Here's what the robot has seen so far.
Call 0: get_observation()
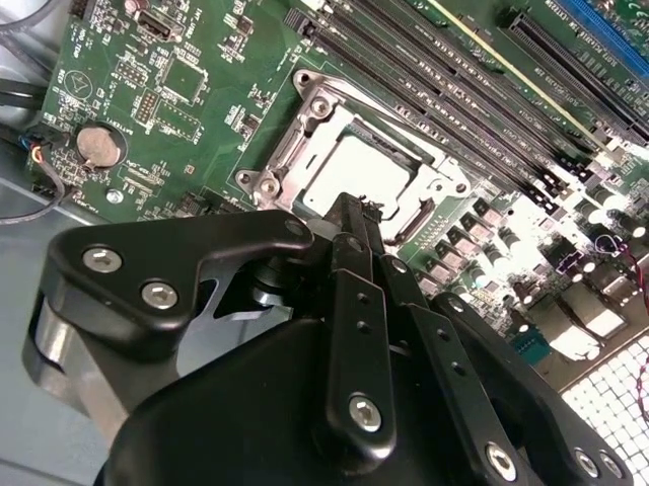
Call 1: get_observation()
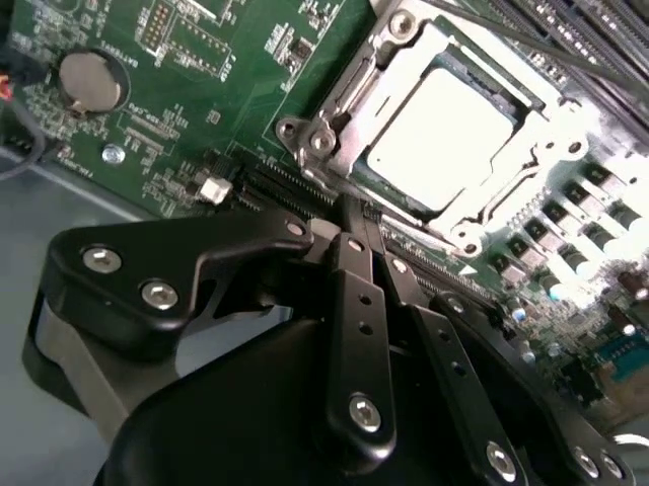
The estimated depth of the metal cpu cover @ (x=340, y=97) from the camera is 13.9 cm.
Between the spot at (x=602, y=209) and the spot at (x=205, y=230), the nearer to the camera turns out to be the spot at (x=205, y=230).
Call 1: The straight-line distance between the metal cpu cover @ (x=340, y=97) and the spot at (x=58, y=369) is 11.3 cm.
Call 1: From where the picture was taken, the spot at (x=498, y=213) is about 16.3 cm away.
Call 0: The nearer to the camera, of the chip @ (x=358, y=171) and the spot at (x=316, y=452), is the spot at (x=316, y=452).
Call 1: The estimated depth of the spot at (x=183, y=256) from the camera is 8.3 cm.
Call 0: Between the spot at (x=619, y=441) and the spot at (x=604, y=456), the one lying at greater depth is the spot at (x=619, y=441).
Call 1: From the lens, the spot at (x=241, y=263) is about 9.8 cm away.
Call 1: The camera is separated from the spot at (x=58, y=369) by 7.7 cm.
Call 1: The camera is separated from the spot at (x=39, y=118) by 15.0 cm.
